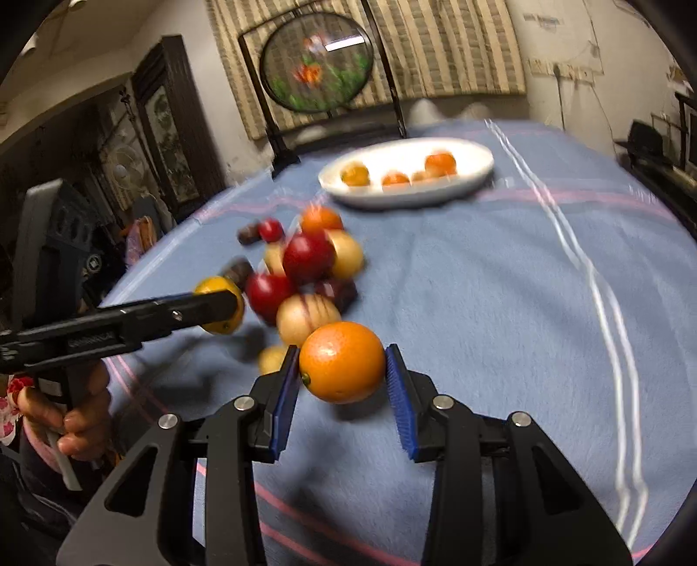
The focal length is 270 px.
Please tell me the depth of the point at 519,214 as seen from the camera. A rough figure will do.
Roughly 23 cm
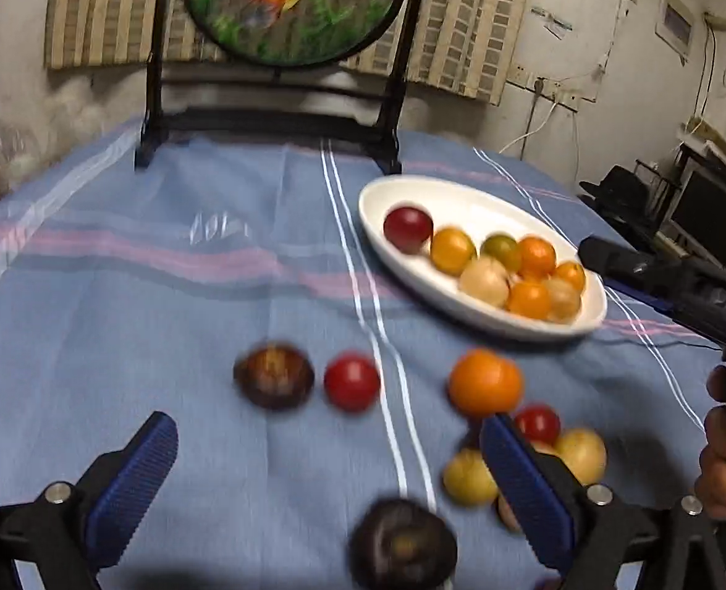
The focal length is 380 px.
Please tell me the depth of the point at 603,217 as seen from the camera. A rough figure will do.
Roughly 121 cm
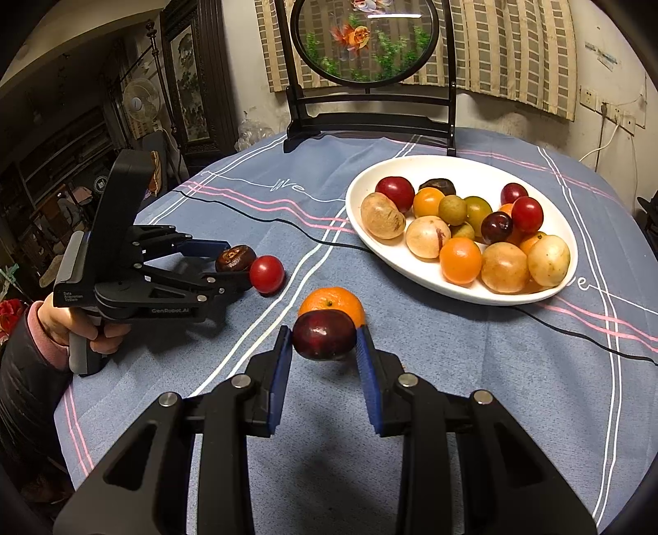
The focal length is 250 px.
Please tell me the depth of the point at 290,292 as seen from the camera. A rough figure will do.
Roughly 21 cm
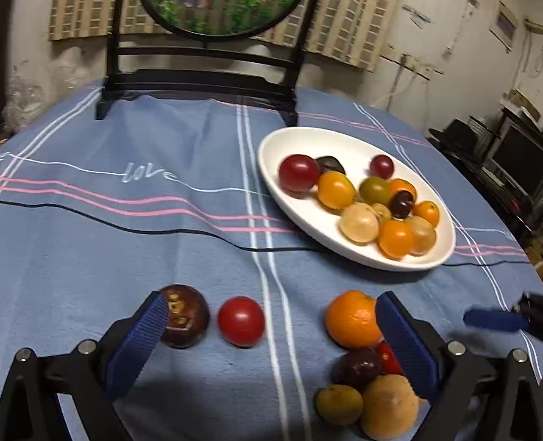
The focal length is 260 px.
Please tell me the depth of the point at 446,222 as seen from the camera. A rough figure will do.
Roughly 28 cm
